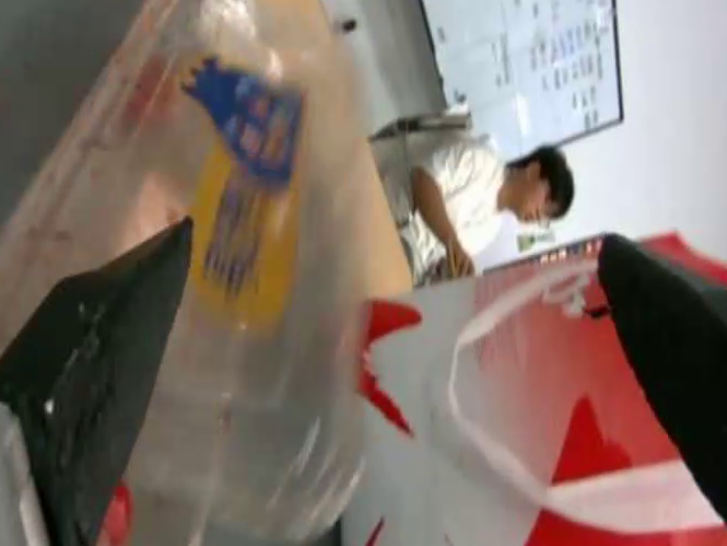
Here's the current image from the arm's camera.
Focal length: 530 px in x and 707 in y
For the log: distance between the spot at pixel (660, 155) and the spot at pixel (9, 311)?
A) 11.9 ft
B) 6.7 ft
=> A) 11.9 ft
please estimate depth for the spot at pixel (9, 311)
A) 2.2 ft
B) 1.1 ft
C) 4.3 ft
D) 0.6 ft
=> D) 0.6 ft
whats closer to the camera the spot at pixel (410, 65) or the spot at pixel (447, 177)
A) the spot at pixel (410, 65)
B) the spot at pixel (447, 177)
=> B) the spot at pixel (447, 177)
